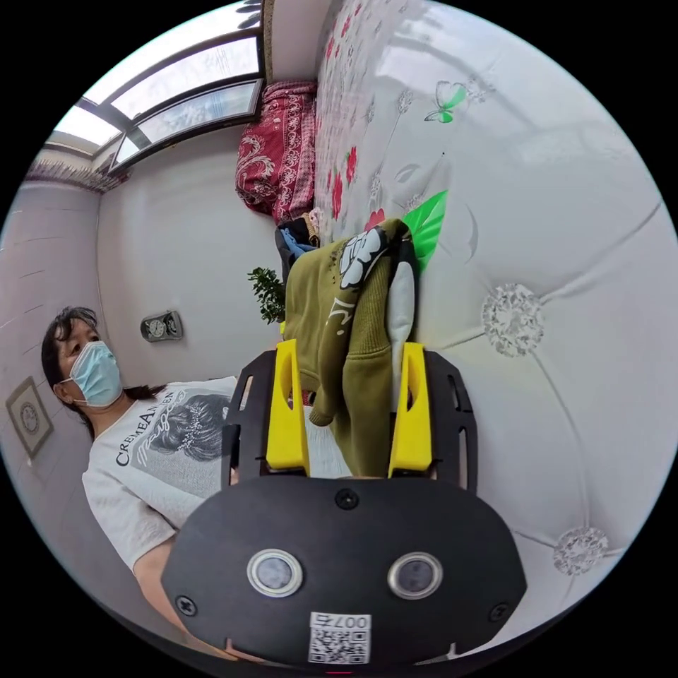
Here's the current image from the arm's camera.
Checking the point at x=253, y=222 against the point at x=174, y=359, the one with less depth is the point at x=253, y=222.
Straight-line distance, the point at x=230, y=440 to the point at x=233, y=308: 1.64 m.
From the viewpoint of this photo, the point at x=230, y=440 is 0.06 m away.
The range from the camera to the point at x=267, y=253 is 1.37 m.
